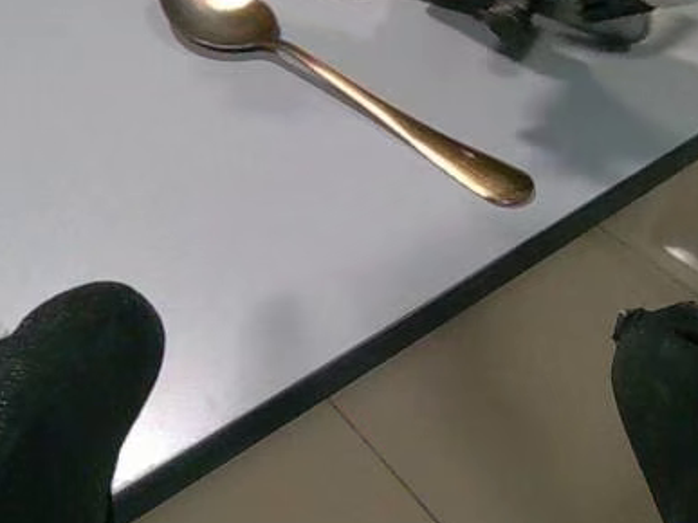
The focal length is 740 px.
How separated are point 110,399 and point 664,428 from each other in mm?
65

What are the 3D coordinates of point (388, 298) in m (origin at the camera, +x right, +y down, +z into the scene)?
(0.011, 0.011, 0.210)

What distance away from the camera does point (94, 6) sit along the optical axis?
0.299m

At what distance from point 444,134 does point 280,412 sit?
0.381 feet

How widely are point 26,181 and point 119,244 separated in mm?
45

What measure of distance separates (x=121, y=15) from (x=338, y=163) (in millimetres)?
124

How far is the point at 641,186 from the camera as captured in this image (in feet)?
0.851

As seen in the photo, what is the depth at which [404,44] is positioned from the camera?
286mm

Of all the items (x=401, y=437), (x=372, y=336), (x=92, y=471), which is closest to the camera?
(x=92, y=471)

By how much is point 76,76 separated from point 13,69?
1.02 inches

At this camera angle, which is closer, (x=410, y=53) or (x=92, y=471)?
(x=92, y=471)

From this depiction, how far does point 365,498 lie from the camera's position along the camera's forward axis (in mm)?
850

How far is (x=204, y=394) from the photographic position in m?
0.187

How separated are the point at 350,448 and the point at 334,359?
711mm

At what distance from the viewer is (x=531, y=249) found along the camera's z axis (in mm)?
237

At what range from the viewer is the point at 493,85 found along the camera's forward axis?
0.898 ft

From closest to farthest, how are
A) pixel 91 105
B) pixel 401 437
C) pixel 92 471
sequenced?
pixel 92 471 < pixel 91 105 < pixel 401 437

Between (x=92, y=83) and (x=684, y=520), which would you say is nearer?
(x=684, y=520)

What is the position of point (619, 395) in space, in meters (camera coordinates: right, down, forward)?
(0.037, 0.019, 0.102)

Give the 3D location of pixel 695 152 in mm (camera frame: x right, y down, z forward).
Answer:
(126, -39, 270)

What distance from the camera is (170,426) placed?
18.2cm

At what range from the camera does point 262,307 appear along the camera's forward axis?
0.205 m

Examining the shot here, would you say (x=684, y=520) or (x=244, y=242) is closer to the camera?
(x=684, y=520)
